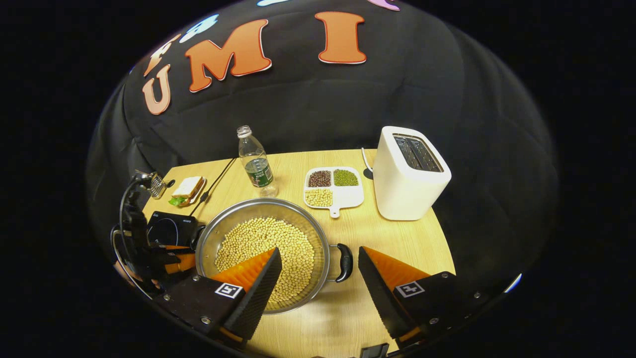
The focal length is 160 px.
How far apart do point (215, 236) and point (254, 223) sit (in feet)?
0.324

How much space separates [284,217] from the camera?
13.09 inches

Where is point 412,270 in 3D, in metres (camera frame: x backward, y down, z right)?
(-0.089, 0.061, 0.069)

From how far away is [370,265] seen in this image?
4.51 inches

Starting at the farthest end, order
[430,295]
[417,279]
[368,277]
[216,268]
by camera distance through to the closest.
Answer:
[216,268]
[368,277]
[417,279]
[430,295]

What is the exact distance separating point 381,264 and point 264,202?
0.273 m

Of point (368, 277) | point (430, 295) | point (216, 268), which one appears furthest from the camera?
point (216, 268)

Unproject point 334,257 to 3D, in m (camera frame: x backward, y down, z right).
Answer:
(-0.298, 0.139, 0.038)

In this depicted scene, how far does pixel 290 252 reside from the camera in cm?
29.1

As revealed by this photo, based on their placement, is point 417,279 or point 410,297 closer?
point 410,297

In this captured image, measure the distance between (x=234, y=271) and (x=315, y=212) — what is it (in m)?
0.290

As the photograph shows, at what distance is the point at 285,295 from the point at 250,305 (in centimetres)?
20.4

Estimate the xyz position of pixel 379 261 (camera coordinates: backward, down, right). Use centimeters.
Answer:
(-11.1, 5.9, 5.0)

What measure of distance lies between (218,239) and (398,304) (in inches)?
14.01

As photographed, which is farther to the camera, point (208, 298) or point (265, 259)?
point (265, 259)

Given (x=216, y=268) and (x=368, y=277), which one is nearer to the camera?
(x=368, y=277)

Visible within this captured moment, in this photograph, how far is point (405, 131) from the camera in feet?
1.086

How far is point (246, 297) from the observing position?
68mm

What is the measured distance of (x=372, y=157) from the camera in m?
0.511

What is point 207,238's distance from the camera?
27.9 centimetres

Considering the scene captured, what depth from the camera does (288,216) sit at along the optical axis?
0.325 metres

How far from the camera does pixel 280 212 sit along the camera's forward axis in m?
0.329

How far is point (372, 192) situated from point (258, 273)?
370mm
